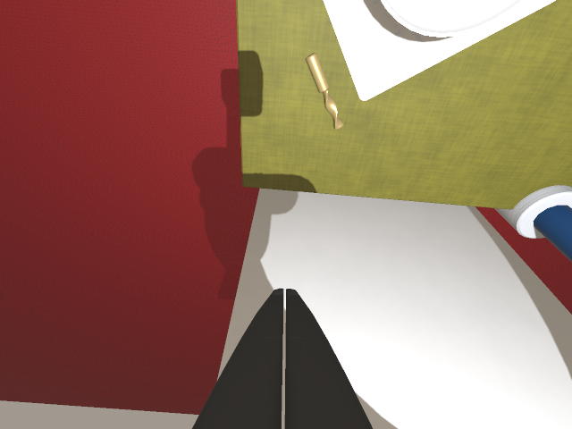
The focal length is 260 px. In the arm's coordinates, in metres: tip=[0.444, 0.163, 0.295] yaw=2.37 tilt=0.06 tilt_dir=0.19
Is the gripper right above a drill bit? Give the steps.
Drill bit: pixel (323, 88)
Spot straight below the gripper: (294, 99)
Offset right in the picture ≈ 0.033 m
Offset up in the picture ≈ 0.015 m
Picture right, in the arm's axes = (cos(yaw), sin(yaw)) = (cos(2.37), sin(2.37)) = (-0.717, 0.697)
Picture up, in the arm's axes = (-sin(yaw), cos(yaw)) = (-0.697, -0.717)
Move = offset right · picture right + offset up · picture up = 0.033 · (-0.717, 0.697) + 0.015 · (-0.697, -0.717) = (-0.034, 0.012) m
New position = tip + move = (0.444, 0.163) + (-0.034, 0.012) = (0.410, 0.175) m
Distance to move = √((-0.034)² + 0.012²) = 0.036 m
Lined up (within 0.02 m)? 0.036 ≥ 0.02, so no
